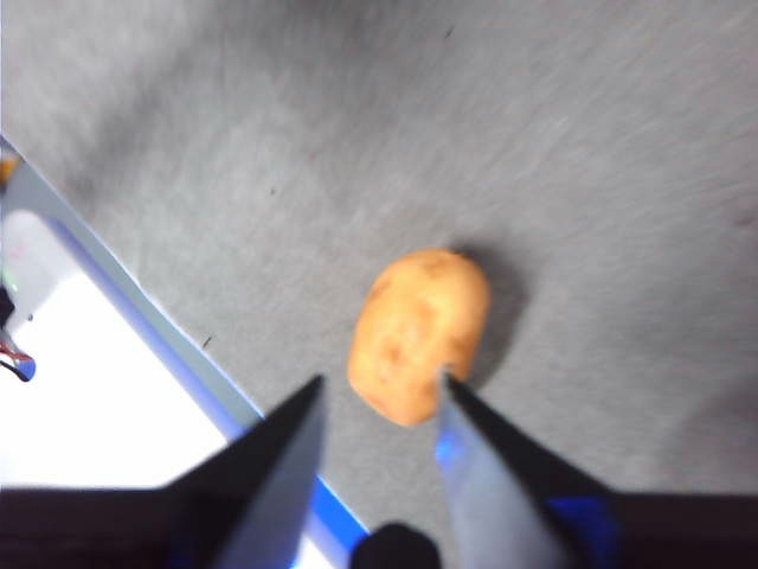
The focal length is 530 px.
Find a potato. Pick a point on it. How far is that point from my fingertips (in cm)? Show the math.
Where the fingertips would meet: pixel (387, 385), depth ≈ 13.4 cm
Potato: pixel (422, 319), depth ≈ 25.2 cm
Forward = object depth - fingertip depth = 25.2 - 13.4 = 11.8 cm
Right of the fingertips ≈ 1.6 cm
Down from the fingertips ≈ -0.9 cm
Total distance = √(forward² + right² + down²) = √(11.8² + 1.6² + (-0.9)²) = 11.9 cm
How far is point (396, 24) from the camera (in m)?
0.334
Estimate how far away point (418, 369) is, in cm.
25.4
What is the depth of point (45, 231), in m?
0.415
